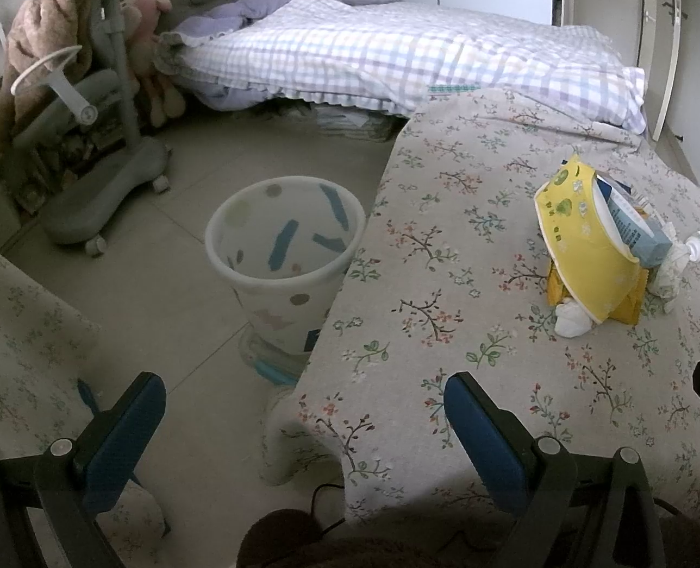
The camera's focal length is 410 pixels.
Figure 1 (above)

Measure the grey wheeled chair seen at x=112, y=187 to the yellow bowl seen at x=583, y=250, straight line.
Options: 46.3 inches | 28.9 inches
46.3 inches
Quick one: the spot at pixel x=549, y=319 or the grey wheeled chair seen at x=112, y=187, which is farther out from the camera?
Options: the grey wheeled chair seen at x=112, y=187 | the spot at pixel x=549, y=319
the grey wheeled chair seen at x=112, y=187
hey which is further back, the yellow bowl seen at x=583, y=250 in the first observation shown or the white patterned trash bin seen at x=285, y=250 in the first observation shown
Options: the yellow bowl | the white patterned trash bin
the white patterned trash bin
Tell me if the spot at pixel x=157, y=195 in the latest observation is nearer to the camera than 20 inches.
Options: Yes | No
No
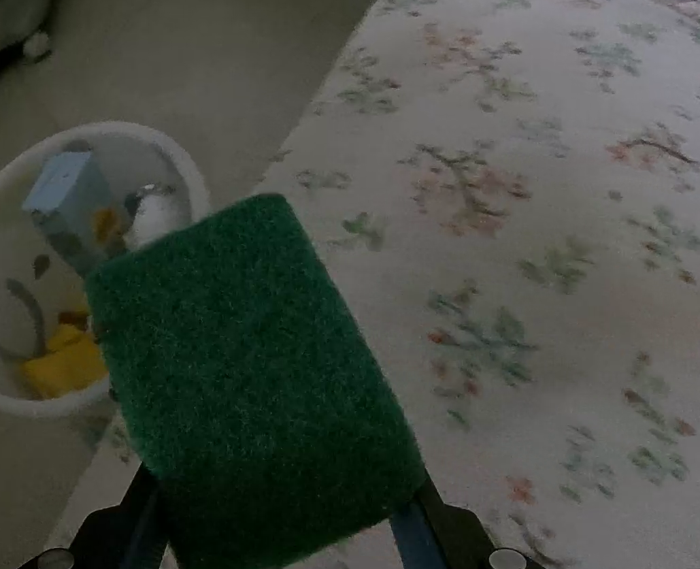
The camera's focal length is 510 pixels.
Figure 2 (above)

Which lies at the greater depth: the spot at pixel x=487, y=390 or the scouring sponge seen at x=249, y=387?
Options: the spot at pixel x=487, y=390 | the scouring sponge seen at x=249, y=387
the spot at pixel x=487, y=390
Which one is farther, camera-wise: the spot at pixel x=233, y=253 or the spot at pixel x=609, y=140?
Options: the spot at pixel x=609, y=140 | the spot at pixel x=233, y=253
the spot at pixel x=609, y=140
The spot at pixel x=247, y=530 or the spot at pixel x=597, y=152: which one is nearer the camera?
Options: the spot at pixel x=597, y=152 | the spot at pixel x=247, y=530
the spot at pixel x=247, y=530
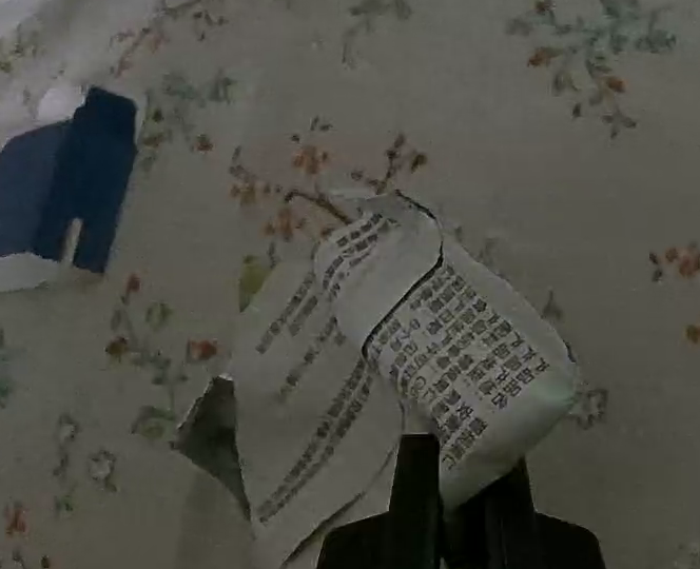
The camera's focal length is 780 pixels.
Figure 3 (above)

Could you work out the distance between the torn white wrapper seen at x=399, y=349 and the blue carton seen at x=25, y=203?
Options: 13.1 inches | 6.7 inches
6.7 inches
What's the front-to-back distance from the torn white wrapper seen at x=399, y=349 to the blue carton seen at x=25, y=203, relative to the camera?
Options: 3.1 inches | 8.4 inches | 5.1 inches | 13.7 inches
5.1 inches
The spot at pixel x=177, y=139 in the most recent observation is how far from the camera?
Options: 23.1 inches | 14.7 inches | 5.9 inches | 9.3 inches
9.3 inches
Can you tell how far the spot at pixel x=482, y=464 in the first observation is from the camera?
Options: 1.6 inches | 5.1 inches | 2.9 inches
2.9 inches
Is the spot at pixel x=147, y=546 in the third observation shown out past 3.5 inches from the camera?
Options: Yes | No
Yes
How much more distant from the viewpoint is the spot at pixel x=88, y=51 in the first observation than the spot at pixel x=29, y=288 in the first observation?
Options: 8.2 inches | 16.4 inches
8.2 inches
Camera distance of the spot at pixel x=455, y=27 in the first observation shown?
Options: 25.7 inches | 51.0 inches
25.7 inches
